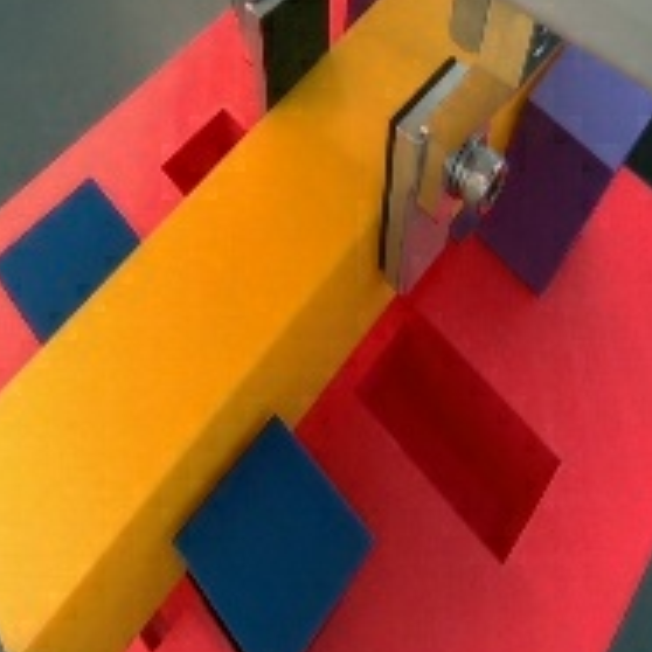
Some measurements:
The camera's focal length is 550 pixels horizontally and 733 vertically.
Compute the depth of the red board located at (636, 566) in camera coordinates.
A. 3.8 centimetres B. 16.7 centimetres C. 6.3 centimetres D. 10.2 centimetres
B
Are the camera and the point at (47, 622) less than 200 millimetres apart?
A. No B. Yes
B
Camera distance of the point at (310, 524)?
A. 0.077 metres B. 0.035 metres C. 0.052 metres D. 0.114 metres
D
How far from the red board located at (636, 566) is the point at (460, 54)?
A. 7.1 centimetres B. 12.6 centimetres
B
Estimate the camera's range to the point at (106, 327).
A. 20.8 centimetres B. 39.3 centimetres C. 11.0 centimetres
C
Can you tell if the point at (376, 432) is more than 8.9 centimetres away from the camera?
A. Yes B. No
A
